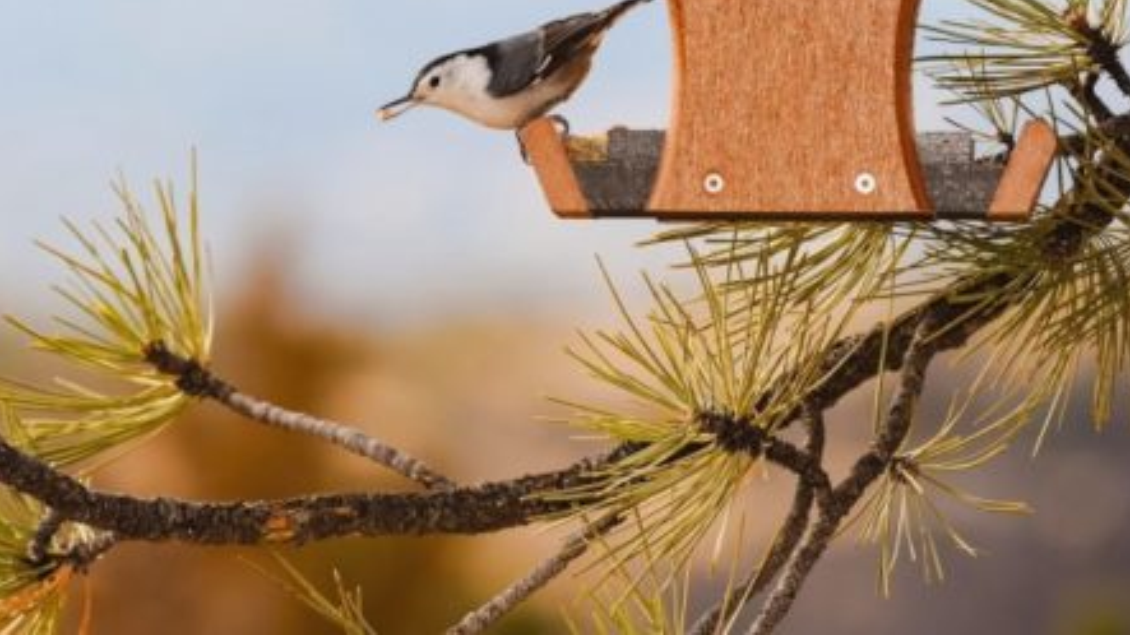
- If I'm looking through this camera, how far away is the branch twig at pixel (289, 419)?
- 1.44 m
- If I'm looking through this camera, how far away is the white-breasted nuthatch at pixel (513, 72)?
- 1.38 m
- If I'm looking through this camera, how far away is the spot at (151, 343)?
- 1.48 m
